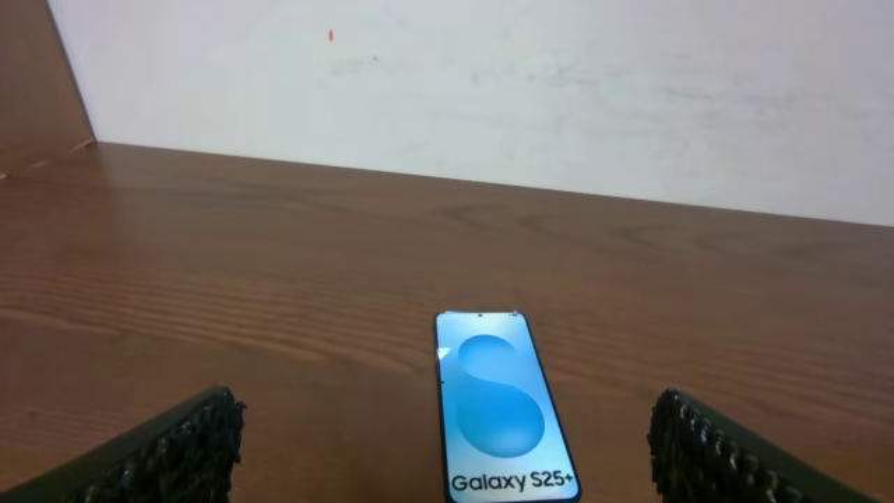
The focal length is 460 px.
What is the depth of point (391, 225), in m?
0.50
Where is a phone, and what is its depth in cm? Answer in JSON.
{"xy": [504, 446], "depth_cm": 27.0}
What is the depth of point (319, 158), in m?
0.63
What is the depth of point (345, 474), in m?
0.26
